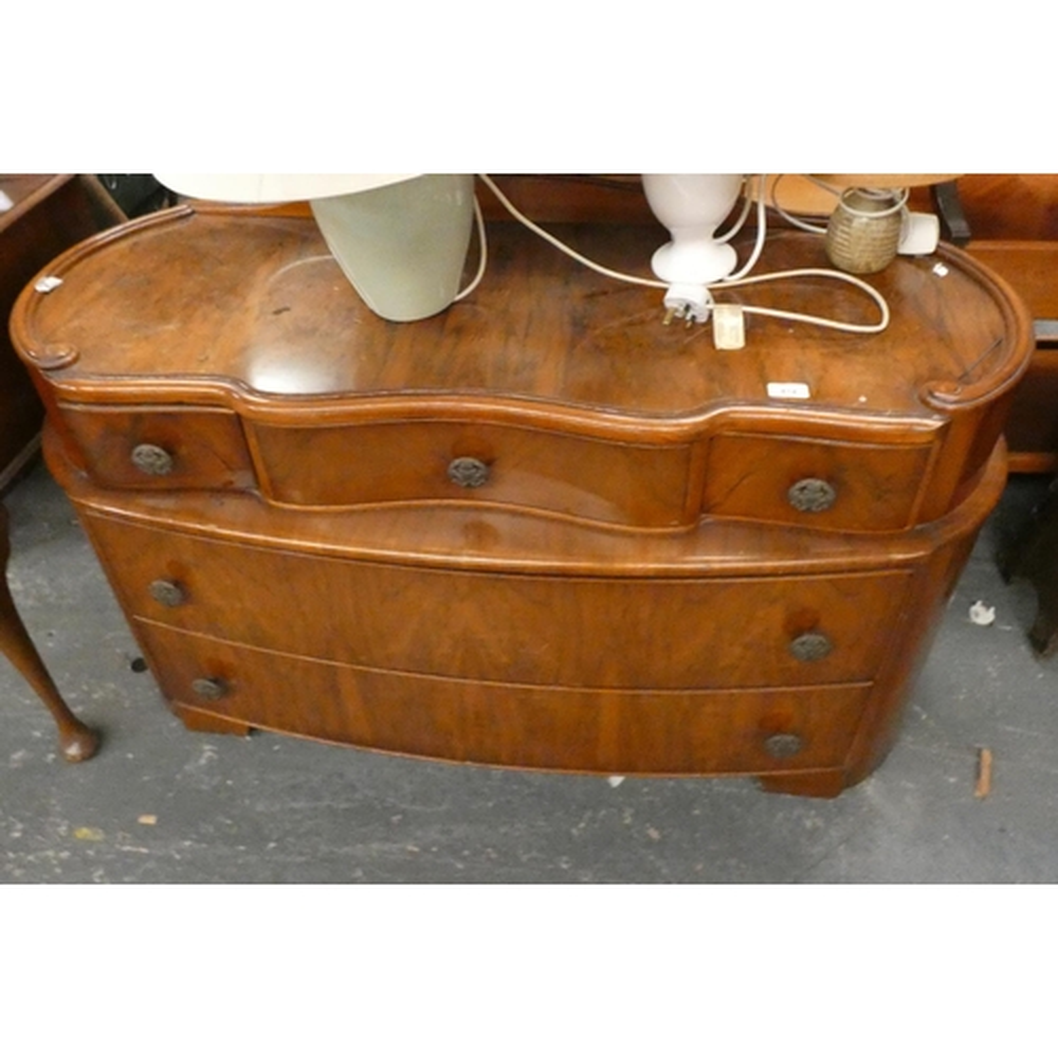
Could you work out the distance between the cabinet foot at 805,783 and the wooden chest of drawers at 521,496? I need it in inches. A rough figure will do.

26 in.

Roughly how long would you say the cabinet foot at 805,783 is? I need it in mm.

128 mm.

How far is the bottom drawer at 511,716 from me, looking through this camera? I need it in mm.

1829 mm.

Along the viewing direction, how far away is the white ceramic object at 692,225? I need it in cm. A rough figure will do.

158 cm.

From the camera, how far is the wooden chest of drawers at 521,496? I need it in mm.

1605 mm.

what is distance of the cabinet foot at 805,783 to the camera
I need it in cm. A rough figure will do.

195 cm.

